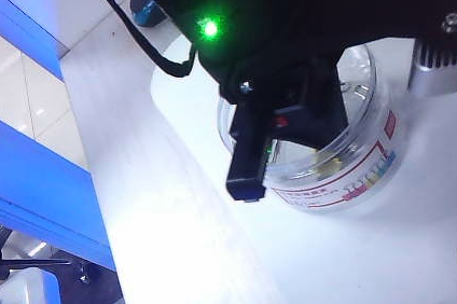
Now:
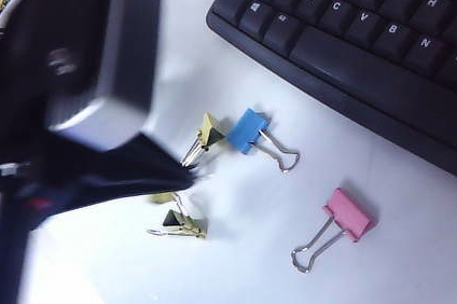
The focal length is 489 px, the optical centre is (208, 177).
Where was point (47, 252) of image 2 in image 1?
[229, 267]
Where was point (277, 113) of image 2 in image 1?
out of view
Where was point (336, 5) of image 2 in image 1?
out of view
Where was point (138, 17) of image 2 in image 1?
moved
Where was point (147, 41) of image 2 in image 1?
moved
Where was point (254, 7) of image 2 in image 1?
out of view
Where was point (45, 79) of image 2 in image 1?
moved
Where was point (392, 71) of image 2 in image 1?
out of view
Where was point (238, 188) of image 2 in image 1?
out of view
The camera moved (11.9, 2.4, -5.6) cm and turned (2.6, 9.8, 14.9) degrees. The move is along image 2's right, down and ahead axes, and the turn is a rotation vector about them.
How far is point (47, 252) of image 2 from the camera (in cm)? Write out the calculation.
Same point in image 1: (229, 267)
Lens distortion: small
Corrected for the turn = (229, 267) rotated by (-2.6, -9.8, -14.9) degrees = (172, 293)
Shift in x = 172 - 47 = 125 px
Pixels from centre = 172 - 208 = -36 px
Depth = (focal length · move right - pixels from centre · move ahead) / shift = (489 · 11.9 - (-36) · (-5.6)) / 125 = (5819.1 - 201.6) / 125 = 5617.5 / 125 = 44.9 cm
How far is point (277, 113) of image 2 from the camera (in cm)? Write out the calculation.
Same point in image 1: out of view, so can't triangulate
Depth ≈ 30.6 cm
